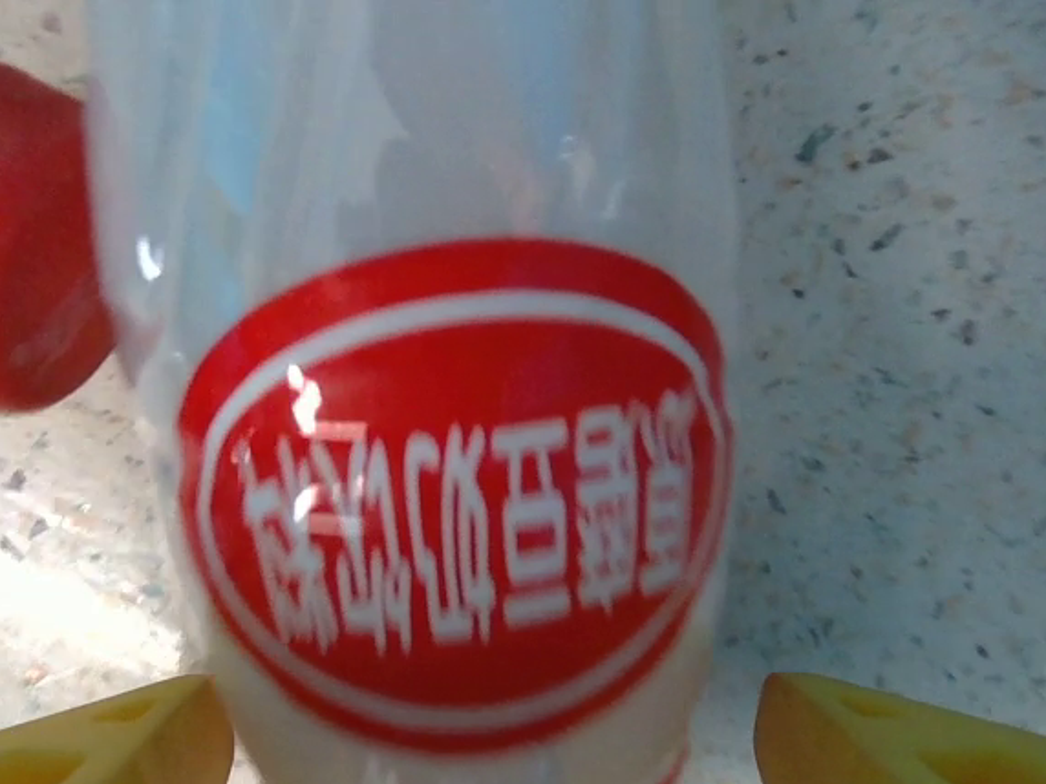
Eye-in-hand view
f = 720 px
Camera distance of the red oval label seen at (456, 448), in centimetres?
4.4 cm.

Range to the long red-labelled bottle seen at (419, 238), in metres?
0.041 m.

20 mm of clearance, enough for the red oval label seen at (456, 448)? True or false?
False.

